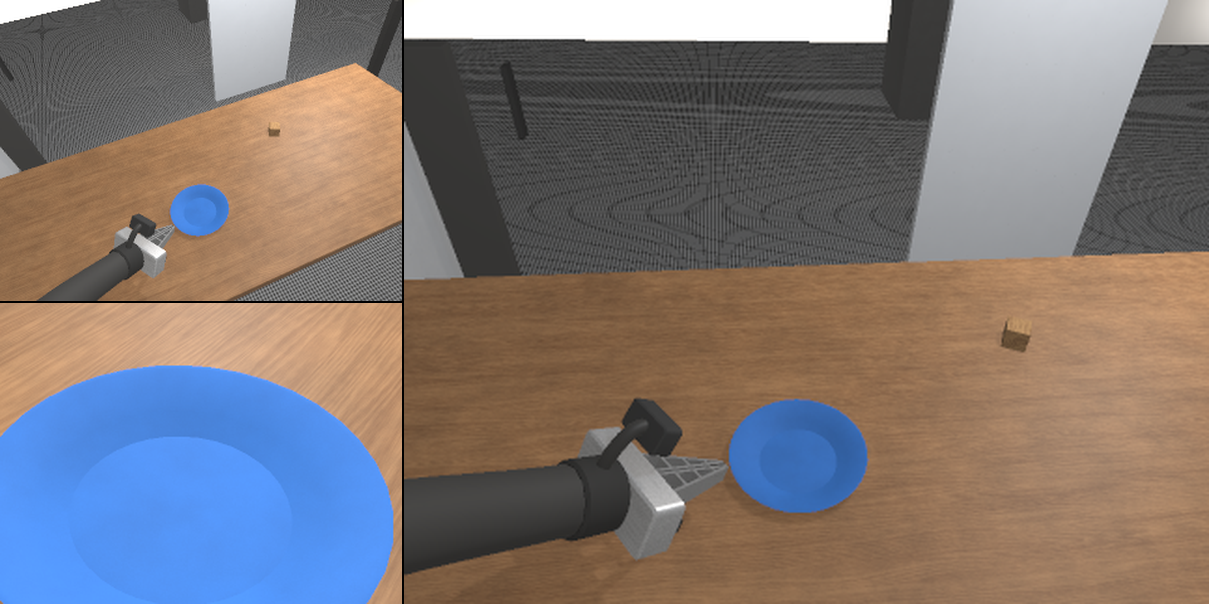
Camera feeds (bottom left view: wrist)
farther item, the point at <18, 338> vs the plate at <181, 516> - The point at <18, 338>.
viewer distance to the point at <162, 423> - 29.7 cm.
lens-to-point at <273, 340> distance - 37.4 cm.
